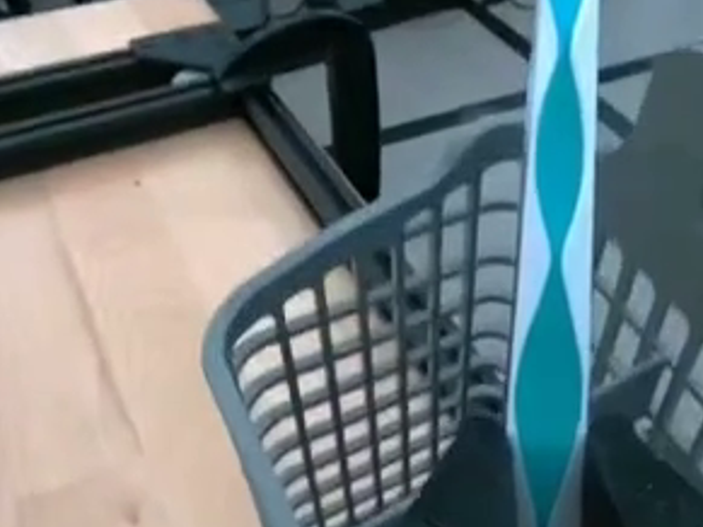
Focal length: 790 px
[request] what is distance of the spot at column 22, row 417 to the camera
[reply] roughly 33.4cm
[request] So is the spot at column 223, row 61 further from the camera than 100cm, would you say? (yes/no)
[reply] no
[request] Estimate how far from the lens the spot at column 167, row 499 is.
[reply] roughly 30.0cm
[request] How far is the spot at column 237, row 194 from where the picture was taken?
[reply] roughly 43.5cm
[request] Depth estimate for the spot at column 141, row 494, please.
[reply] roughly 30.3cm
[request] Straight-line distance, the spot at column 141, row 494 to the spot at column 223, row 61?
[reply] roughly 26.9cm
